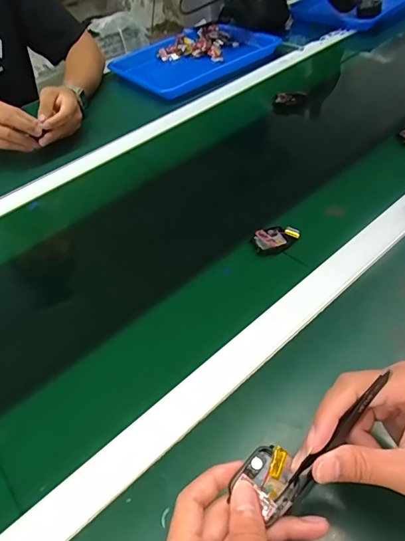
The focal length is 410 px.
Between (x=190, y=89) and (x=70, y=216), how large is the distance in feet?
1.473

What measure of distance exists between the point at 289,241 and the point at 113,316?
0.760 metres

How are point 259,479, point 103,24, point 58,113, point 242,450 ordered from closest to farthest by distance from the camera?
point 259,479, point 242,450, point 58,113, point 103,24

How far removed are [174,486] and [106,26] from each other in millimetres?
2247

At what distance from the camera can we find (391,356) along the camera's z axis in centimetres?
39.0

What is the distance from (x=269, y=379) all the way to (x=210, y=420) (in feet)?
0.224

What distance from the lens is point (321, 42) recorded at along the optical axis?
929 mm

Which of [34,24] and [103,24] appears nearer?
[34,24]

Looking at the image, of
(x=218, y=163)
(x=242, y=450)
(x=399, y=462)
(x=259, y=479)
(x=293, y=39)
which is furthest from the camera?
(x=218, y=163)

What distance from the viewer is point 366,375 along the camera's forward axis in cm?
26.1

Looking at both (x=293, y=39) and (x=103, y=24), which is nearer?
(x=293, y=39)

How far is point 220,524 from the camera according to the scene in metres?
0.266

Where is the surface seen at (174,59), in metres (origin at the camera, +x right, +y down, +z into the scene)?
(-0.063, -0.486, 0.935)

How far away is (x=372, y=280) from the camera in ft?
1.460

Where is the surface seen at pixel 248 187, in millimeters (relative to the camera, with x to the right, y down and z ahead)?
(126, -226, 1110)

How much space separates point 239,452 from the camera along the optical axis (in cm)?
34.6

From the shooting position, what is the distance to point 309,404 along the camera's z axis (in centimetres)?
36.5

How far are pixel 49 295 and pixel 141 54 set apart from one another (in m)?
0.649

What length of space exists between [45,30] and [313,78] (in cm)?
76.3

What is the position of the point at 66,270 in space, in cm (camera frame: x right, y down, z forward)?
(-36.9, -0.1, 109.6)

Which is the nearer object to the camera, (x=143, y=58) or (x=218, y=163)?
(x=143, y=58)

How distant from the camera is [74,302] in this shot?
111.7cm

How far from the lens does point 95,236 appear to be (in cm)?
107.1
